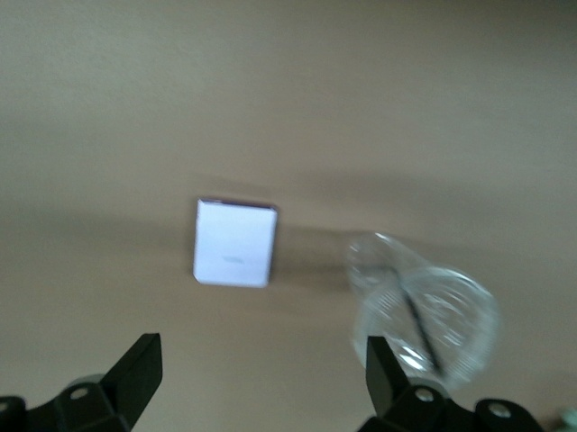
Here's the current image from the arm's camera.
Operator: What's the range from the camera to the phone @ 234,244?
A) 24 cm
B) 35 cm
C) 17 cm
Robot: B) 35 cm
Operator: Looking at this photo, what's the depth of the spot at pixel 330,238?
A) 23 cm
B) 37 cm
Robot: B) 37 cm
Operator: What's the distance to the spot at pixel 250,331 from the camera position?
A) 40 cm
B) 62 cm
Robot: A) 40 cm
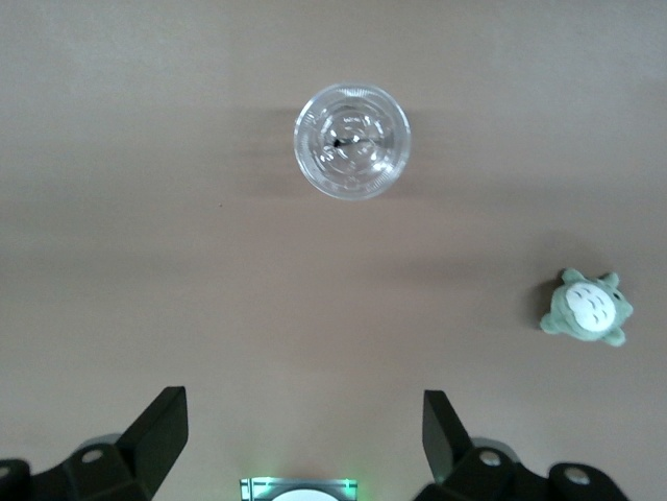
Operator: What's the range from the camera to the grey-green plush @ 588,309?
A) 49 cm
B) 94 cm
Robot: A) 49 cm
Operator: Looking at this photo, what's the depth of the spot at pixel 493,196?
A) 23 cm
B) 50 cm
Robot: B) 50 cm
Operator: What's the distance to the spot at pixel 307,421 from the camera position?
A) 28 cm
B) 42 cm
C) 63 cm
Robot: C) 63 cm
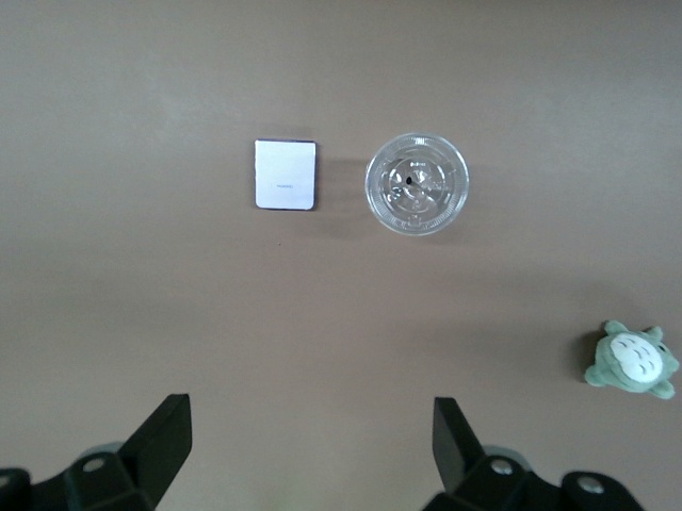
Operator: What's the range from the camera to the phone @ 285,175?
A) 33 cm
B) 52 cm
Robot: B) 52 cm
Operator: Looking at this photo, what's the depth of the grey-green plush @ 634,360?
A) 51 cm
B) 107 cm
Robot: A) 51 cm
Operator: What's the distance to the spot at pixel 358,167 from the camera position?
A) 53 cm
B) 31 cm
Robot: A) 53 cm
